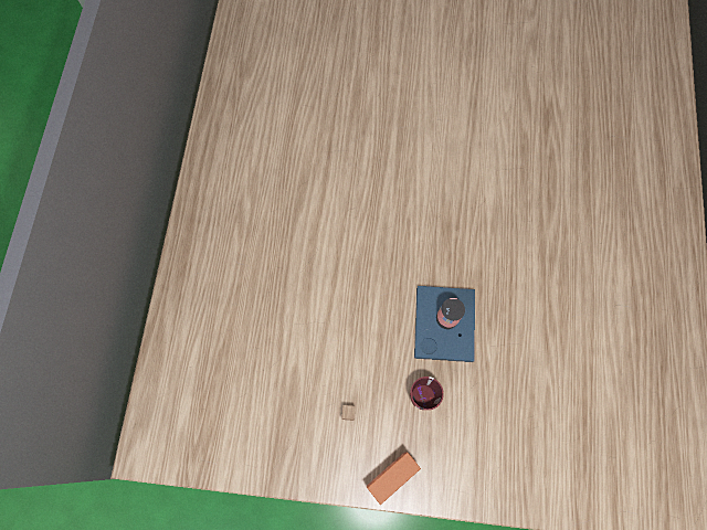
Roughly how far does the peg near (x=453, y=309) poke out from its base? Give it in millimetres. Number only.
59
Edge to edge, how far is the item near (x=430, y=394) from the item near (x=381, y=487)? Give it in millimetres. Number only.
61
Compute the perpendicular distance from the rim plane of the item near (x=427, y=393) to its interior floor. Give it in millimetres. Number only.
51
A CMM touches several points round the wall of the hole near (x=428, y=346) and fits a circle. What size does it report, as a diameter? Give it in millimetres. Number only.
26
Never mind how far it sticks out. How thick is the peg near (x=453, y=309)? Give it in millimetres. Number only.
35
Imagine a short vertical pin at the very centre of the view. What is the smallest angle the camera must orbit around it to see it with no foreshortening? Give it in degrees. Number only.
72
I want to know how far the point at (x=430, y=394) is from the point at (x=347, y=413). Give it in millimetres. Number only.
129
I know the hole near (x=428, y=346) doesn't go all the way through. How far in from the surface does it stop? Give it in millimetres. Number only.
4
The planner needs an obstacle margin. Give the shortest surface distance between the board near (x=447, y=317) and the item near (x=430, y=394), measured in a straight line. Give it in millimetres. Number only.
38
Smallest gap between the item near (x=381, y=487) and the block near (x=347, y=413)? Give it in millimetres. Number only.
82
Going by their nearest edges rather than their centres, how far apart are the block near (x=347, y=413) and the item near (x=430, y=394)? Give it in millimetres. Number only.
81
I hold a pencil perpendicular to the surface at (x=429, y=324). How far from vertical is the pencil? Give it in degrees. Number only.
0
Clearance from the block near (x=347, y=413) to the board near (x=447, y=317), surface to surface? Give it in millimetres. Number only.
117
